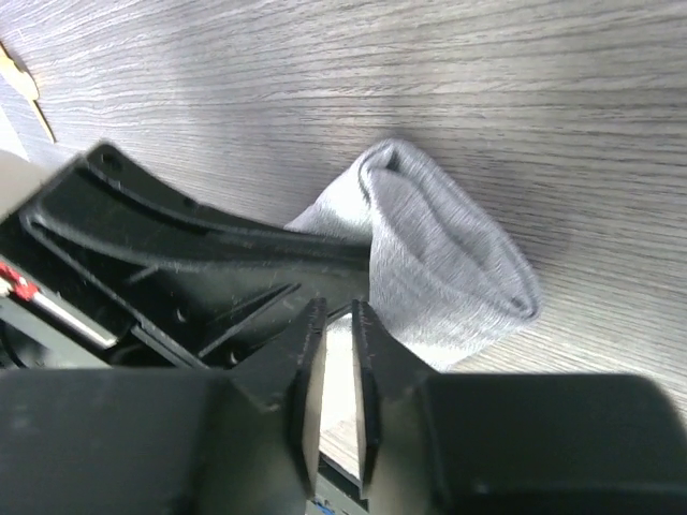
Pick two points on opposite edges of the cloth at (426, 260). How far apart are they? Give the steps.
Real size ~ 8.1 cm
Opposite edges: (343, 175), (501, 337)
Size in the image = sqrt((501 - 343)**2 + (337 - 175)**2) = 226 px
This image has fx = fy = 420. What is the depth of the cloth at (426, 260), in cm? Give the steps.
Distance from the camera = focal length * real size / size in the image = 420 * 8.1 / 226 = 15.1 cm
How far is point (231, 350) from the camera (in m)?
0.172
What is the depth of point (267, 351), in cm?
9.4
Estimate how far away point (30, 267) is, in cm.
12.4
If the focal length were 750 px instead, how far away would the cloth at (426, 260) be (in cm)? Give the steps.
Distance from the camera = focal length * real size / size in the image = 750 * 8.1 / 226 = 26.9 cm
